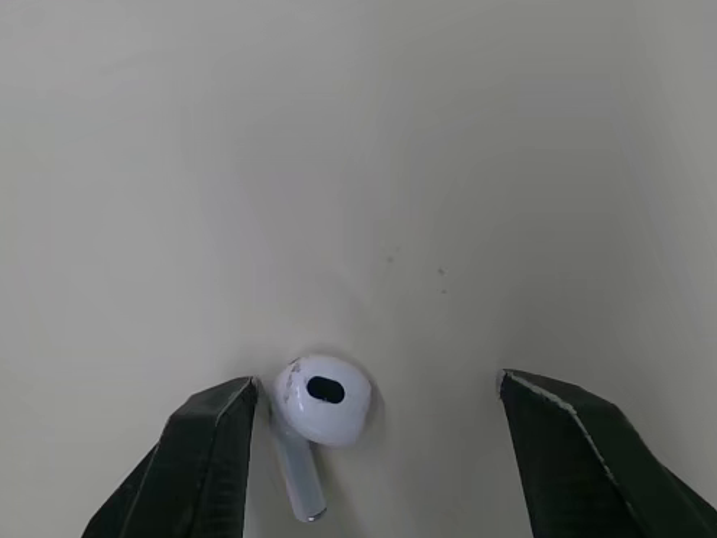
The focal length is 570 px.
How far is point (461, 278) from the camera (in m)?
0.097
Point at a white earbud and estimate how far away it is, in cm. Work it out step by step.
Location: (321, 395)
Edges: (285, 479), (340, 358)
Apparent size = sqrt((340 - 285)^2 + (479 - 358)^2) = 133 px
Real size ≈ 2.4 cm
Depth = focal length * real size / apparent size = 570 * 2.4 / 133 = 10.3 cm
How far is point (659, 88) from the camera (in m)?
0.091
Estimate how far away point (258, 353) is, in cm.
10.0
